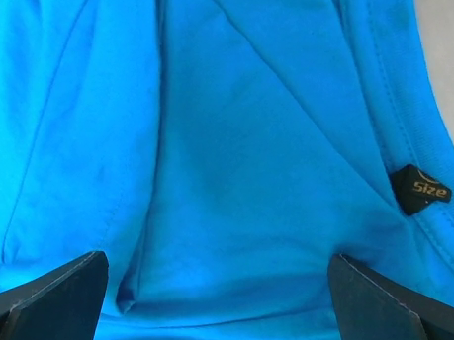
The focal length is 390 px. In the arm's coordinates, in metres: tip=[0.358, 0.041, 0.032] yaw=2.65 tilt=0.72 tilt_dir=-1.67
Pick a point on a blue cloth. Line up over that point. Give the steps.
Blue cloth: at (209, 132)
Spot straight below the gripper: (217, 261)
Gap right in the image ~ -0.005 m
Gap up in the image ~ 0.050 m
Image right, in the arm's axes = (cos(yaw), sin(yaw)) = (cos(2.65), sin(2.65)) = (-0.882, 0.472)
Image up, in the arm's axes = (-sin(yaw), cos(yaw)) = (-0.472, -0.882)
Move = gap right * image right + gap up * image up = -0.005 * (-0.882, 0.472) + 0.050 * (-0.472, -0.882) = (-0.019, -0.046) m
Target = tip + move = (0.358, 0.041) + (-0.019, -0.046) = (0.339, -0.005) m
Distance to move = sqrt((-0.019)**2 + (-0.046)**2) = 0.050 m
Lined up before moving (within 0.02 m)? 0.050 >= 0.02, so no
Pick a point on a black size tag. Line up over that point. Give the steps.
Black size tag: at (415, 190)
Spot straight below the gripper: (217, 261)
Gap right in the image ~ 0.068 m
Gap up in the image ~ 0.032 m
Image right, in the arm's axes = (cos(yaw), sin(yaw)) = (cos(2.65), sin(2.65)) = (-0.882, 0.472)
Image up, in the arm's axes = (-sin(yaw), cos(yaw)) = (-0.472, -0.882)
Move = gap right * image right + gap up * image up = 0.068 * (-0.882, 0.472) + 0.032 * (-0.472, -0.882) = (-0.075, 0.004) m
Target = tip + move = (0.358, 0.041) + (-0.075, 0.004) = (0.283, 0.045) m
Distance to move = sqrt((-0.075)**2 + 0.004**2) = 0.075 m
Lined up before moving (within 0.02 m)? 0.075 >= 0.02, so no
